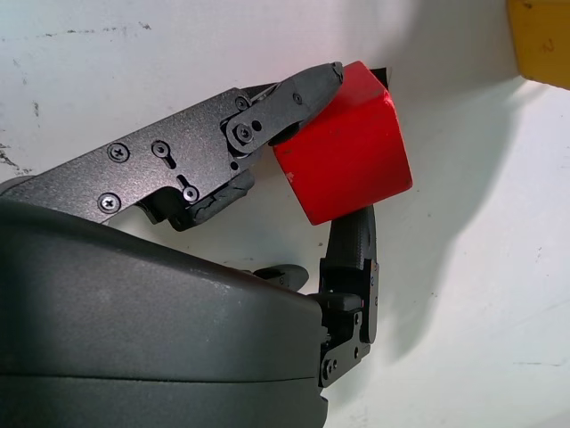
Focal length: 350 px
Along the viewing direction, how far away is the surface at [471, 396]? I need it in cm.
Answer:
The depth is 42.6 centimeters.
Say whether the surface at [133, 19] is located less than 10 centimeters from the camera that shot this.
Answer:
no
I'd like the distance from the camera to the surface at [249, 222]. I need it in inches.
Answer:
It's roughly 8.7 inches from the lens.
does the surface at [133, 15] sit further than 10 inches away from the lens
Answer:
no
